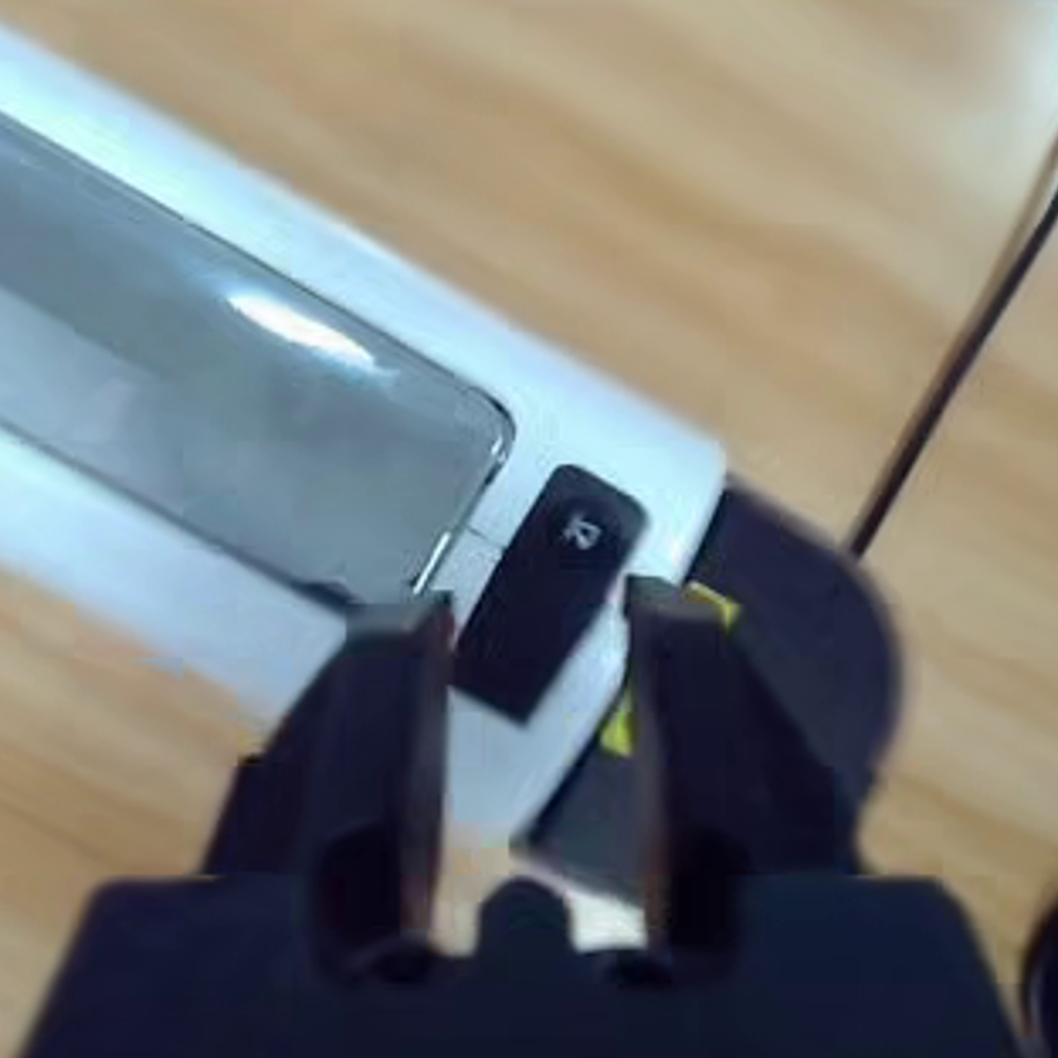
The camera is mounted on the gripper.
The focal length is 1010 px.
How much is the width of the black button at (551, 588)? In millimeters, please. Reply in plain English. Width-wise, the black button at (551, 588) comes in at 19 mm.
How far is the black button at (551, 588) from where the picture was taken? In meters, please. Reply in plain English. The black button at (551, 588) lies at roughly 0.18 m from the camera.
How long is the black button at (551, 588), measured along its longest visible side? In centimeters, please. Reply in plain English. Taking its longest dimension, the black button at (551, 588) measures about 5 cm.
